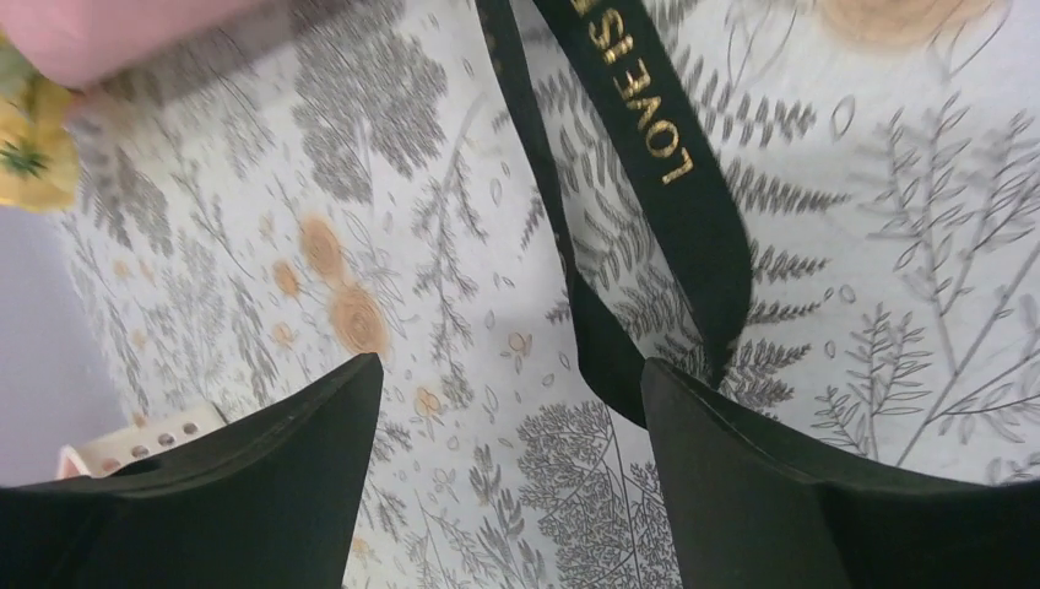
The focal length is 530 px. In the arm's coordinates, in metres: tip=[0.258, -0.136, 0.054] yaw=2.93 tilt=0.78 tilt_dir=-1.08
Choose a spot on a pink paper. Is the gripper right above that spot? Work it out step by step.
Pink paper: at (81, 37)
Where the gripper would land: (589, 319)
Error right in the image ≈ -0.197 m
Error up in the image ≈ 0.100 m
Image right, in the arm's axes = (cos(yaw), sin(yaw)) = (cos(2.93), sin(2.93)) = (-0.978, 0.210)
Image up, in the arm's axes = (-sin(yaw), cos(yaw)) = (-0.210, -0.978)
Move = error right × image right + error up × image up = -0.197 × (-0.978, 0.210) + 0.100 × (-0.210, -0.978) = (0.172, -0.139) m
Goal = tip + move = (0.258, -0.136) + (0.172, -0.139) = (0.430, -0.275) m
Distance to move = √(0.172² + (-0.139)²) = 0.221 m
Lined up (within 0.02 m)? 0.221 ≥ 0.02, so no
